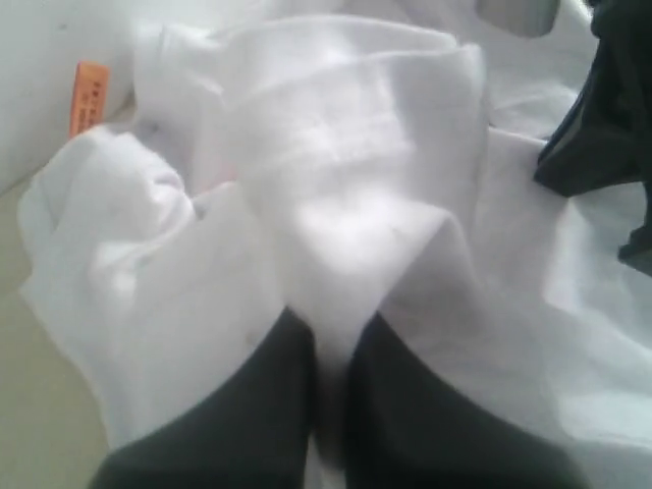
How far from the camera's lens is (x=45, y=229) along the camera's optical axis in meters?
0.273

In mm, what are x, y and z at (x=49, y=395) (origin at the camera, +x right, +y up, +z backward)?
(-127, -80, -234)

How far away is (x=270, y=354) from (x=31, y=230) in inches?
9.68

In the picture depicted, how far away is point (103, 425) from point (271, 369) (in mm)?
186

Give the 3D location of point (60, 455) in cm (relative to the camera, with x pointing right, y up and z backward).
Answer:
(-11.5, -10.3, -22.2)

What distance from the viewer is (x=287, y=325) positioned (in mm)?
95

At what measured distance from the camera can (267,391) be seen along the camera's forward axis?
0.072m

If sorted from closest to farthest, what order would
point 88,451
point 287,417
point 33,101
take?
point 287,417
point 88,451
point 33,101

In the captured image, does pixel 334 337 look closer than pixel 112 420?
Yes

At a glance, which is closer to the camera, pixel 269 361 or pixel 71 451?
pixel 269 361

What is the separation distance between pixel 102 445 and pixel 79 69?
203 millimetres

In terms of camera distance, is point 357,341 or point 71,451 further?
point 71,451

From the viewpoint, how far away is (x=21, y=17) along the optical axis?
0.248 m

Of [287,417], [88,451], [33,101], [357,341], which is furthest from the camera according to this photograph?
[33,101]

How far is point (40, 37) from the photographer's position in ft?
0.856

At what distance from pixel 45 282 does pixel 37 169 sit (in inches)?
3.82

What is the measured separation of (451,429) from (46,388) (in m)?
0.233

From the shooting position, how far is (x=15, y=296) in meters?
0.260

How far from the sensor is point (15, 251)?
0.273 metres

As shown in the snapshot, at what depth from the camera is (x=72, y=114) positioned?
0.309m

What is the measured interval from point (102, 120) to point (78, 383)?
169mm

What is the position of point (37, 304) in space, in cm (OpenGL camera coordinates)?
(-14.5, -4.1, -25.6)

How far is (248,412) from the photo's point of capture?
65 mm
